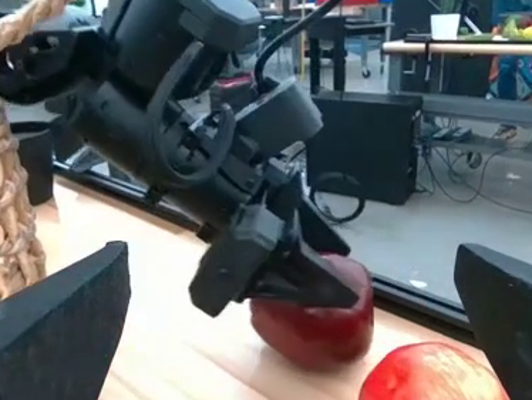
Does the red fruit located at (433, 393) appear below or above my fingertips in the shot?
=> Below
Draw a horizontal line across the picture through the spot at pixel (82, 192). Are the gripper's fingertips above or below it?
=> Below
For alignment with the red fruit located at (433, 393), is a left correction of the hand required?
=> No
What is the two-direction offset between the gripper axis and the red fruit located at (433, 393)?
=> 74 mm to the right; 119 mm down
